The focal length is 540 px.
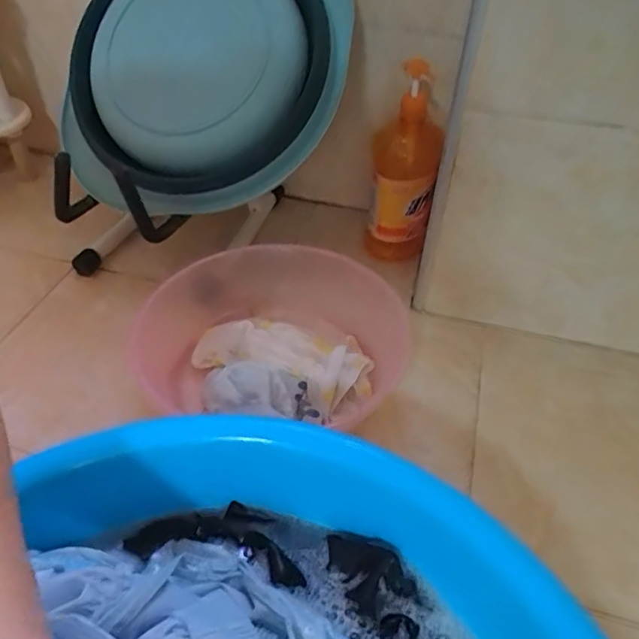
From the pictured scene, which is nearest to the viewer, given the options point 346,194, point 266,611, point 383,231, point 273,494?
point 266,611

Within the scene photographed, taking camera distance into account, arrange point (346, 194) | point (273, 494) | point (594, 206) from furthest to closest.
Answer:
point (346, 194) → point (594, 206) → point (273, 494)

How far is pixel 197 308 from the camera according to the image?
695mm

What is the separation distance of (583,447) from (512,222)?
266 mm

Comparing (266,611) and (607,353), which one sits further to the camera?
(607,353)

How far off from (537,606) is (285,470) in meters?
0.187

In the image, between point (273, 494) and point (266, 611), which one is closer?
point (266, 611)

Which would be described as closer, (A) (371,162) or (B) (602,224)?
(B) (602,224)

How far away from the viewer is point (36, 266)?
0.804 m

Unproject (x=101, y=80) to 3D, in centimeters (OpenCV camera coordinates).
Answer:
(-27.5, -30.2, 68.1)

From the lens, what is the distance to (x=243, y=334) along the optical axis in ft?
2.150

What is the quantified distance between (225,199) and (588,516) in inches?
21.05

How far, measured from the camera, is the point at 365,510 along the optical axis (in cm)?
39.6

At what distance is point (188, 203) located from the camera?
0.669 m

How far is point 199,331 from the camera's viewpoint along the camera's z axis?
0.666 m

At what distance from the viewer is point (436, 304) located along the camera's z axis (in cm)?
74.0

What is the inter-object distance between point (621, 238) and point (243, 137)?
1.519 ft

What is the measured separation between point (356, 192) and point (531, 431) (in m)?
0.470

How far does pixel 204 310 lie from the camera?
0.693 m

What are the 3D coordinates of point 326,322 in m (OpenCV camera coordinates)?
(0.009, 0.004, 0.680)

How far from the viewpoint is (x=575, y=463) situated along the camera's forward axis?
577 mm

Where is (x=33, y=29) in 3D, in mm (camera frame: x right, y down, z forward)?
(-451, -457, 849)

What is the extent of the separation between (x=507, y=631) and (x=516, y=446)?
27.9cm
